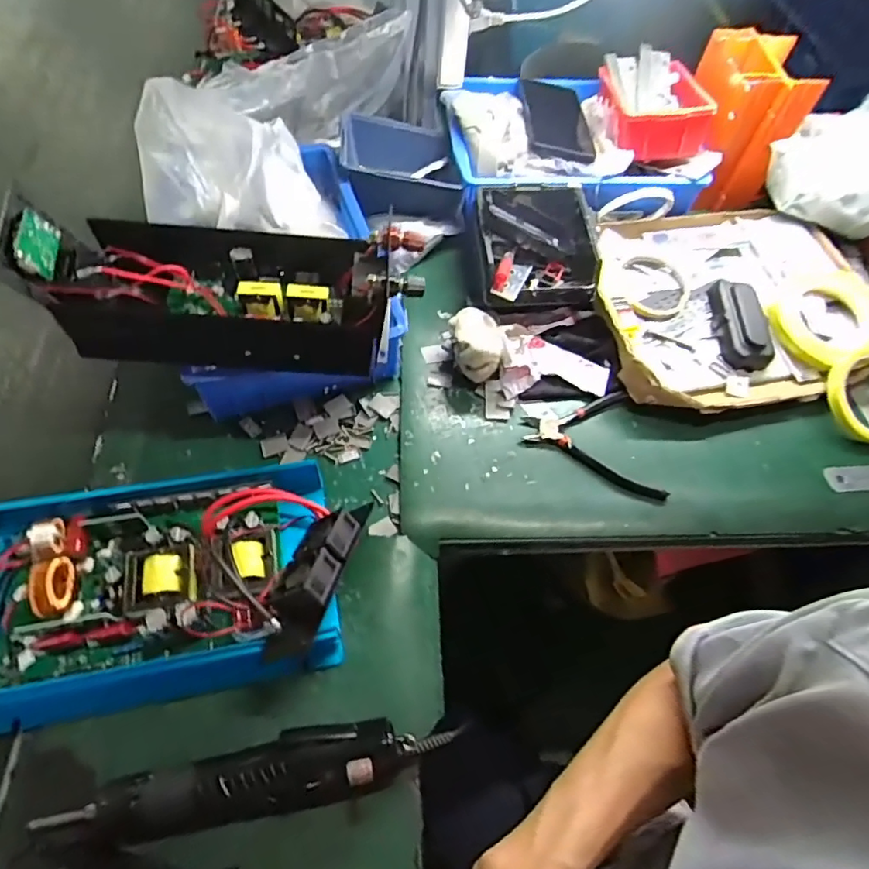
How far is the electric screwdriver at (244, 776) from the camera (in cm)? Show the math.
Opposite edges: (27, 828), (456, 735)
Physical size across the line of sight ≈ 30.0 cm
Size in the image = √((456 - 27)² + (828 - 735)²) = 439 px
Focal length ≈ 560 px
Distance from the camera = focal length × physical size / size in the image = 560 × 30.0 / 439 = 38.3 cm
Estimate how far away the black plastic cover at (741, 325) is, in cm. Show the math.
Opposite edges: (730, 281), (752, 372)
Physical size across the line of sight ≈ 9.9 cm
Size in the image = √((752 - 730)² + (372 - 281)²) = 94 px
Distance from the camera = focal length × physical size / size in the image = 560 × 9.9 / 94 = 59.0 cm
